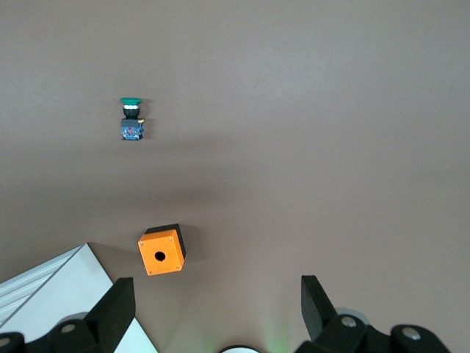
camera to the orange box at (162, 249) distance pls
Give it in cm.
56.3 cm.
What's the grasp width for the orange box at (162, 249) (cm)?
8.7 cm.
